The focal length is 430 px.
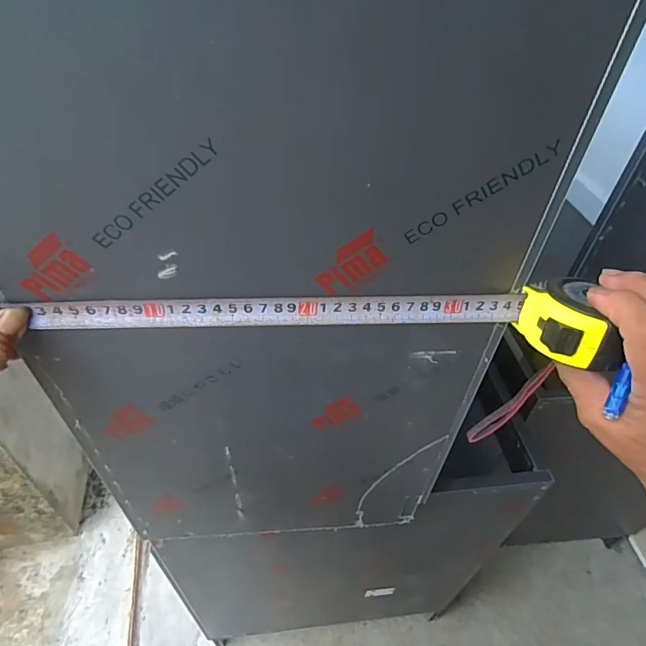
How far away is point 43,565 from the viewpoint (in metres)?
1.247

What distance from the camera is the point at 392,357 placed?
0.332m

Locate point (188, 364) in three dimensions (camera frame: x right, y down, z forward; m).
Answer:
(-0.102, 0.032, 0.328)

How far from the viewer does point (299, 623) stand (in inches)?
38.12

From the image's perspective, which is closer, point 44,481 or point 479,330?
point 479,330

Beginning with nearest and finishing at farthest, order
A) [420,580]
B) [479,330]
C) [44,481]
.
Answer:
[479,330], [420,580], [44,481]

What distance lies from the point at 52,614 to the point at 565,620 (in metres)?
1.414

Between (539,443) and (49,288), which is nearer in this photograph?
(49,288)

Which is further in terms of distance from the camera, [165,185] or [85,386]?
[85,386]

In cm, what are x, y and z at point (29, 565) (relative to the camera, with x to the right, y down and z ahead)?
(-84.9, 69.9, 125.0)

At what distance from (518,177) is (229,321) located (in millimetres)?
195

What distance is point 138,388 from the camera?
0.343m

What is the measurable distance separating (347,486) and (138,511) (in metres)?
0.237

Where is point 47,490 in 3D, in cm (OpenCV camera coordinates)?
(-72.7, 44.2, 114.2)

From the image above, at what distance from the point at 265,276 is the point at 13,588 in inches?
57.32

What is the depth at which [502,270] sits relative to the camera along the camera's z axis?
0.935 ft

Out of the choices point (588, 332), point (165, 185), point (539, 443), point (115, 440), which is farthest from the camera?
point (539, 443)

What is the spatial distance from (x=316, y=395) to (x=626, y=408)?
21.2 centimetres

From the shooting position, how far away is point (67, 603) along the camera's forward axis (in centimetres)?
118.6

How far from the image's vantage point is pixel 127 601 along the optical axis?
1.164 m

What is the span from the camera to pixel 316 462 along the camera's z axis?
0.437 m

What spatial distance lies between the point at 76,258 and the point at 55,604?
136.5cm

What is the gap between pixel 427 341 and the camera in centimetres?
32.4
